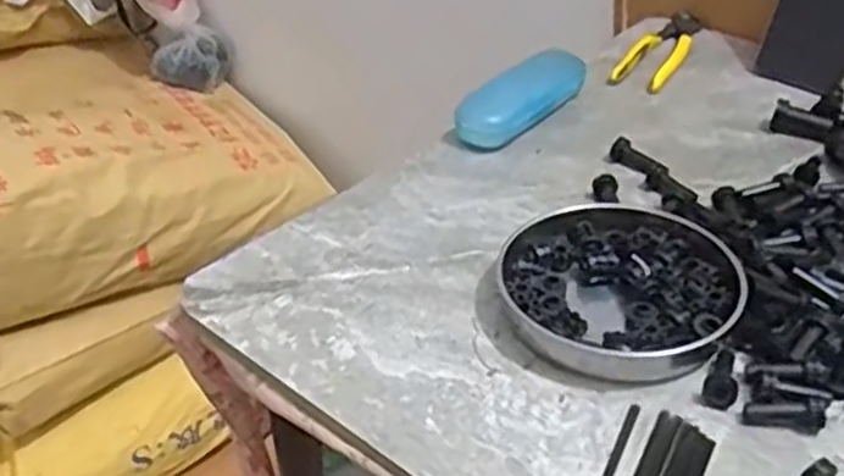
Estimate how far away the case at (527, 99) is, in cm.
72.3
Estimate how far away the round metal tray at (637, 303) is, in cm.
52.2
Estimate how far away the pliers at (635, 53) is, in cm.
81.5
